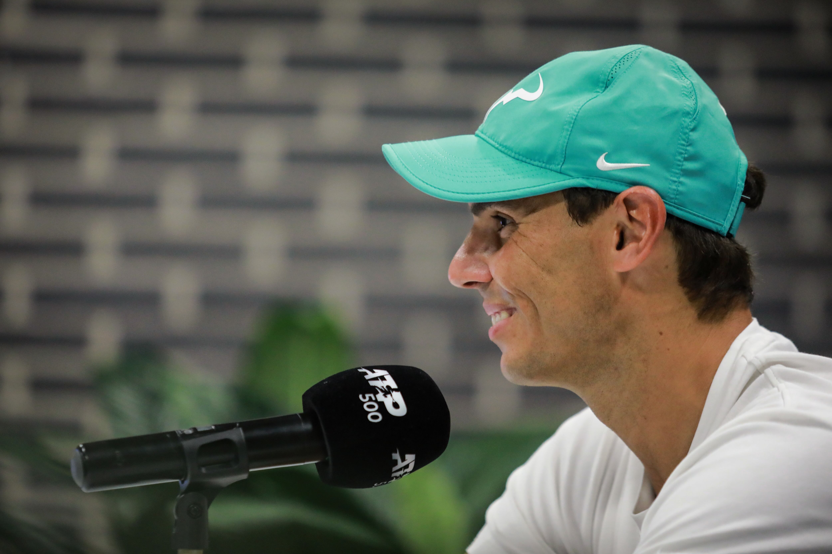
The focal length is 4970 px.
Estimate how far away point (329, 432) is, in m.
3.371
